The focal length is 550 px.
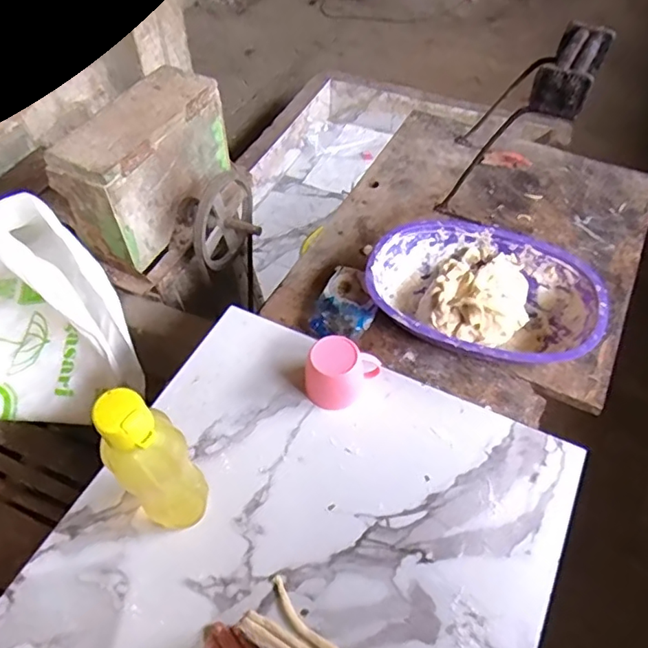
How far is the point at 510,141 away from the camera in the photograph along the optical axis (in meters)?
1.01

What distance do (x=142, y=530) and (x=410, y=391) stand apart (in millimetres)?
353

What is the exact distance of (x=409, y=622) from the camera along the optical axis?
0.54 meters

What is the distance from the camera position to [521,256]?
796 mm

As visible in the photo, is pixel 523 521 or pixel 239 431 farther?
pixel 239 431

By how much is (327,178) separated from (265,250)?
50.3cm

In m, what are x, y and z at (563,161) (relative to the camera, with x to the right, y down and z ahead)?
(0.436, -0.296, 1.003)

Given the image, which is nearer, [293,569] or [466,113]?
[293,569]

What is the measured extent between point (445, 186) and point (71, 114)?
133.3 centimetres

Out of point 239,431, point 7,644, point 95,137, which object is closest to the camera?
point 7,644

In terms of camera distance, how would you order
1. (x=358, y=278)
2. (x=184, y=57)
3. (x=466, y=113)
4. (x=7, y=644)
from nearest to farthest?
(x=7, y=644) → (x=358, y=278) → (x=184, y=57) → (x=466, y=113)

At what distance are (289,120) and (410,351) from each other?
1762mm

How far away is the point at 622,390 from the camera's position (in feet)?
5.72

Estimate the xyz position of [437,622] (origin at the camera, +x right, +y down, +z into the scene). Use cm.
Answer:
(11.1, 29.2, 53.9)

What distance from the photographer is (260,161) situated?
2.16 meters

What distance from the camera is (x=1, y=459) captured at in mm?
1067

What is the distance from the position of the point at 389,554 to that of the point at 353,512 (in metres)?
0.06

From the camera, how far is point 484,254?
81.5 cm

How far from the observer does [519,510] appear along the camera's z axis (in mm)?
605

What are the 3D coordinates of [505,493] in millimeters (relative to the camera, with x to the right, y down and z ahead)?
(204, 190, 618)

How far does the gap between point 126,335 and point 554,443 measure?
29.03 inches

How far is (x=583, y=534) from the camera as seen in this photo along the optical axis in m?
1.39

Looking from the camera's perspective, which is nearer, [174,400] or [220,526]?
[220,526]
